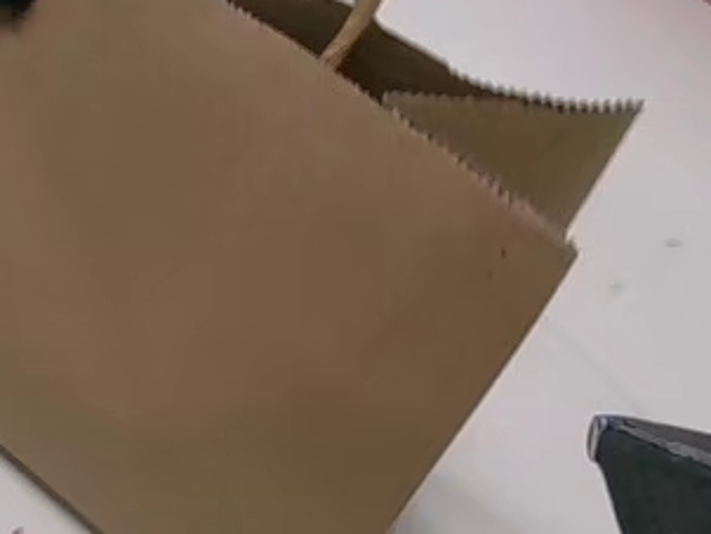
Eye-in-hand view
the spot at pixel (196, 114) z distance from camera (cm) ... 22.1
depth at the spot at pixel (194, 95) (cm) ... 22.1
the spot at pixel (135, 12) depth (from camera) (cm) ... 22.7
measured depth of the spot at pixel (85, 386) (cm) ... 23.1
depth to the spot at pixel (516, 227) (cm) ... 19.8
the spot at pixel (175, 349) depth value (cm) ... 22.3
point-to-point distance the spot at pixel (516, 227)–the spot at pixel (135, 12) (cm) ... 10.5
